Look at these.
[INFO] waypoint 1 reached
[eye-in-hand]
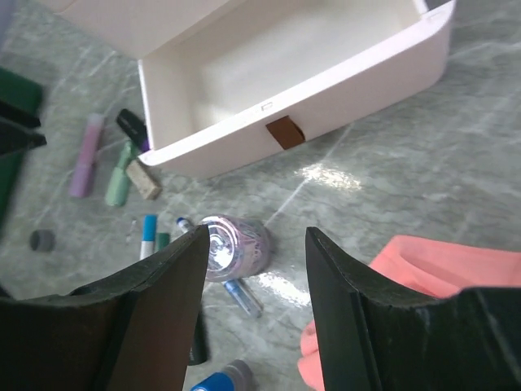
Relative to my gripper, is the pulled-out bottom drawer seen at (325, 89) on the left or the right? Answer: right
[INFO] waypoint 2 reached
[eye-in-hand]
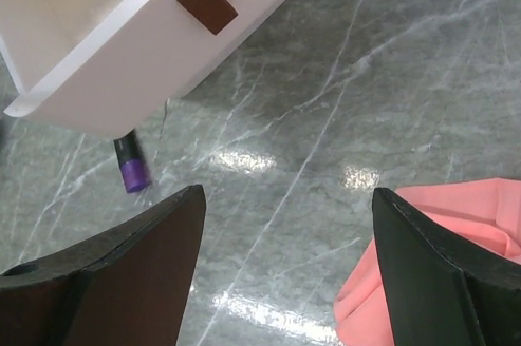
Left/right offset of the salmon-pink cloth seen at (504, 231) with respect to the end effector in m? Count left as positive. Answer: -0.16
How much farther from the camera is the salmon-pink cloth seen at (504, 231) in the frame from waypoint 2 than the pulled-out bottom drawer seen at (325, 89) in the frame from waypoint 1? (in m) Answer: 0.10
